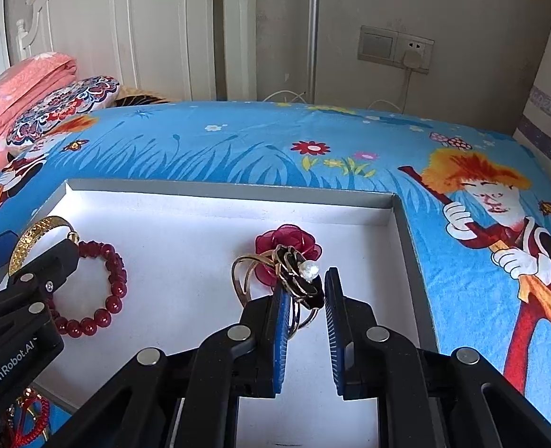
Looking at this photo, what's the depth of the spot at pixel (311, 375)? Say it as you would aloud.
One hundred thirty-nine millimetres.
Of the two, the spot at pixel (366, 311) and the spot at pixel (545, 94), which is closest to the camera?
The spot at pixel (366, 311).
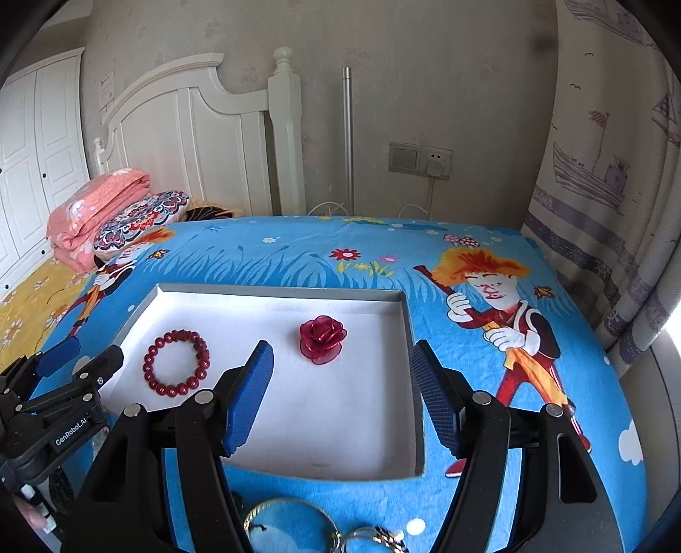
Looking at this photo, what's the depth of the spot at pixel (210, 189)? Say it as you would aloud.
Eight hundred eighty-six millimetres.
Of the two, the spot at pixel (455, 320) and the spot at pixel (530, 138), which is closest to the camera?
The spot at pixel (455, 320).
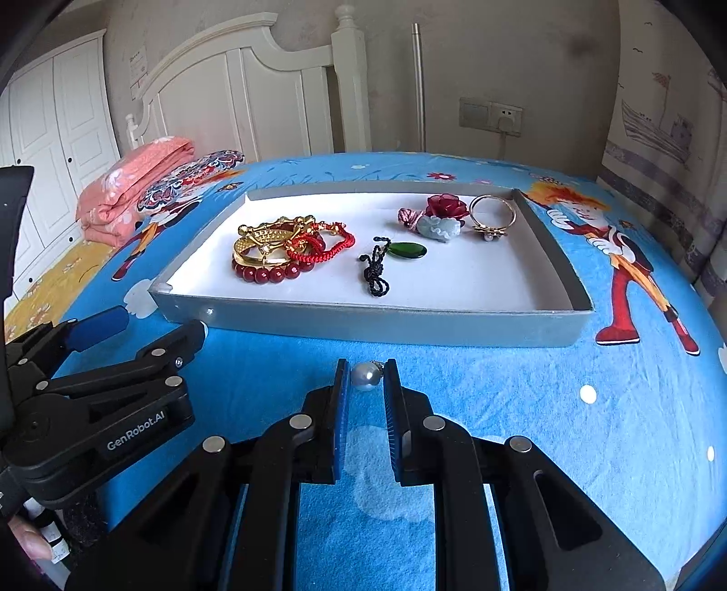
Looking at this photo, what's the depth of the spot at pixel (364, 237)? Say it as you would aloud.
Two hundred thirty-seven millimetres.
Of the two, the spot at pixel (339, 395) and the spot at pixel (546, 416), which is closest to the camera?
The spot at pixel (339, 395).
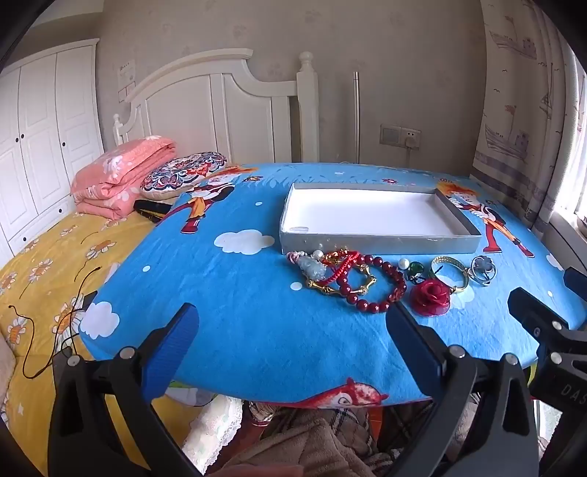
Looking at this photo, what's the depth of the spot at pixel (289, 228)? Say it as you would aloud.
Three hundred thirty millimetres.
Of the two, the spot at pixel (117, 129) and the spot at pixel (252, 228), which is closest to the camera?
The spot at pixel (252, 228).
